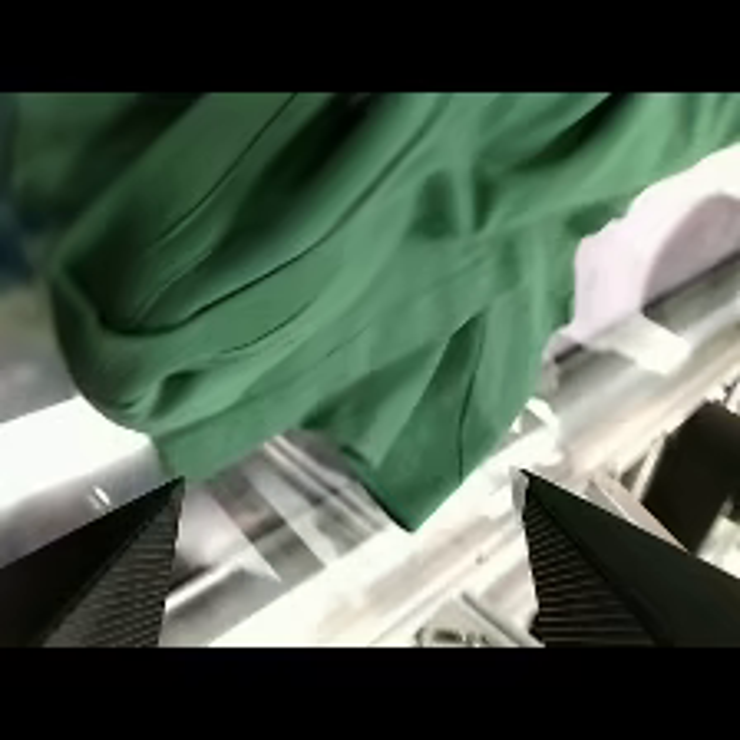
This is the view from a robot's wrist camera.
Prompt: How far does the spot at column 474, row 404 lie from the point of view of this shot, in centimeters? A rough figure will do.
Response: roughly 42 centimeters

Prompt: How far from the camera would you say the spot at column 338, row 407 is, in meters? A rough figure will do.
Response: roughly 0.34 meters

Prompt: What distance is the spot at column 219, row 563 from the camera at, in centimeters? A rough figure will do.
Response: roughly 34 centimeters

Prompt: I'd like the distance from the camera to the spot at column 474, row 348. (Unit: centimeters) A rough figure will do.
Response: roughly 40 centimeters

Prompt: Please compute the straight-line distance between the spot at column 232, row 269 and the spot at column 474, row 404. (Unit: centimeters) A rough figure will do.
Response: roughly 20 centimeters

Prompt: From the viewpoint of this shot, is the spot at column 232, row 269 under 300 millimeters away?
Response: yes

